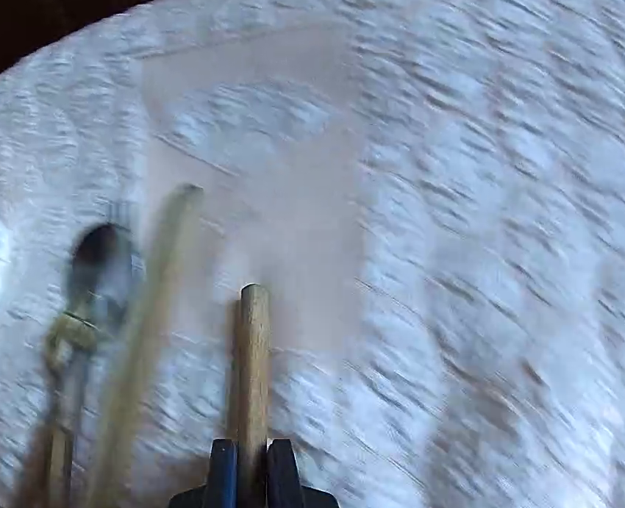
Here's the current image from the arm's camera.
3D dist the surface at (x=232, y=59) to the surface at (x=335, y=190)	8 cm
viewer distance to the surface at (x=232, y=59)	18 cm
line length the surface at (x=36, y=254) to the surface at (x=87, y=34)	12 cm
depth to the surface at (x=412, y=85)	16 cm
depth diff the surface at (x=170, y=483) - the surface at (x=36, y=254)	-8 cm
